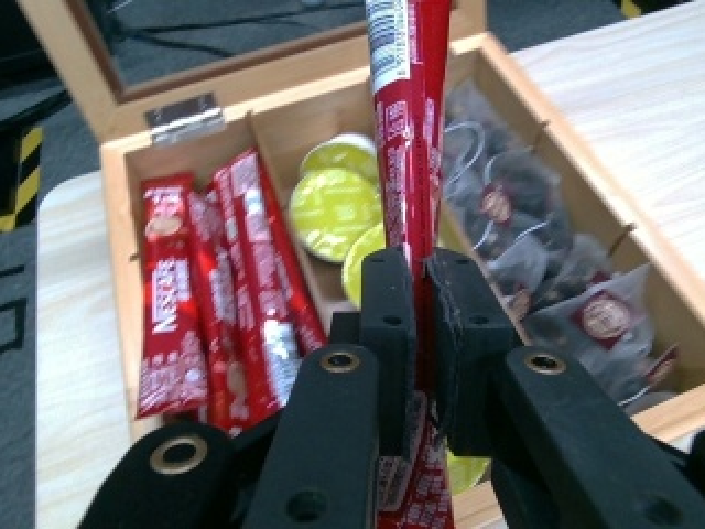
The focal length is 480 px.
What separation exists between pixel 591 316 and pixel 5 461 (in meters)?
1.038

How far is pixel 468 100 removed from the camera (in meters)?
0.270

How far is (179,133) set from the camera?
25.9 cm

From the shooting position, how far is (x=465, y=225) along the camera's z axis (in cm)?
22.0

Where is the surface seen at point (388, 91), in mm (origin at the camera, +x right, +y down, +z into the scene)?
(8, -39, 107)

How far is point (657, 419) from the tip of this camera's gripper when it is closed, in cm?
11.5

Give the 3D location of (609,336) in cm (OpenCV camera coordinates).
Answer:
(10.1, 2.8, 18.2)

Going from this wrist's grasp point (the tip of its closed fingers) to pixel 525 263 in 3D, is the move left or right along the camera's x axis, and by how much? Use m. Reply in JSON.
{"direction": "right", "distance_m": 0.064}

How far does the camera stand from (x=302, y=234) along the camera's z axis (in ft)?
0.823

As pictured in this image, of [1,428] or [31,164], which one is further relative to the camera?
[31,164]

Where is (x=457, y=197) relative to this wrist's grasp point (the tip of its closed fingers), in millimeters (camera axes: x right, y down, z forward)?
(36, -40, 115)

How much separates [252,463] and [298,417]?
1.2 centimetres

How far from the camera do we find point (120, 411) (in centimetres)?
26.0

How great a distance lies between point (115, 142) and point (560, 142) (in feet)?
0.752

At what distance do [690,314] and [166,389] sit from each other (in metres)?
0.202

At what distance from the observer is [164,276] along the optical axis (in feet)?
0.685

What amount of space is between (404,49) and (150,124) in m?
0.197

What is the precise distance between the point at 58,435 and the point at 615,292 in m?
0.281

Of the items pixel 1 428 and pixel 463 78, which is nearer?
pixel 463 78

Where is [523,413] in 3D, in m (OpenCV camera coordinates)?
(0.024, 0.021, 0.065)

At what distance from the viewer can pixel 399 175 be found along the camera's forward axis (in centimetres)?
10.7

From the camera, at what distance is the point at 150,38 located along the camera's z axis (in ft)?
5.338

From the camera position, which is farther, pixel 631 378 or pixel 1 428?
pixel 1 428

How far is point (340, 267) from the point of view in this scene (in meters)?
0.269

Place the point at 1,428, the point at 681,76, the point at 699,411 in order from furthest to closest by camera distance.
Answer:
1. the point at 1,428
2. the point at 681,76
3. the point at 699,411

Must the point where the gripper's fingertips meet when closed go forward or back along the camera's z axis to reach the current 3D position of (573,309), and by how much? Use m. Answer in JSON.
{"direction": "forward", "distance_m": 0.081}

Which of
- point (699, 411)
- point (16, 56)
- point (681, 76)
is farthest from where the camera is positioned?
point (16, 56)
